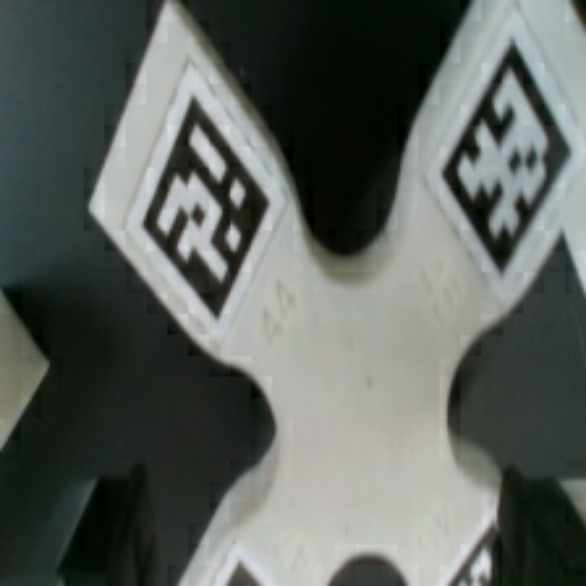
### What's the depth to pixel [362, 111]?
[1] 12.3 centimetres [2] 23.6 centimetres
[1] 12.3 centimetres

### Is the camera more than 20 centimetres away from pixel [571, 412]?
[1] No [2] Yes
[1] No

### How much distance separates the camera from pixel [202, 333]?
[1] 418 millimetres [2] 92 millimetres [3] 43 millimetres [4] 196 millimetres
[2] 92 millimetres

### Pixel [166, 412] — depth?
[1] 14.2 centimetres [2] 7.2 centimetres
[1] 14.2 centimetres

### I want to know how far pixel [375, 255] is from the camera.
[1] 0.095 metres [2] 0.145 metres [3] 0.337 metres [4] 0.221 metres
[1] 0.095 metres

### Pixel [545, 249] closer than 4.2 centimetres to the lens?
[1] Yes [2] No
[2] No

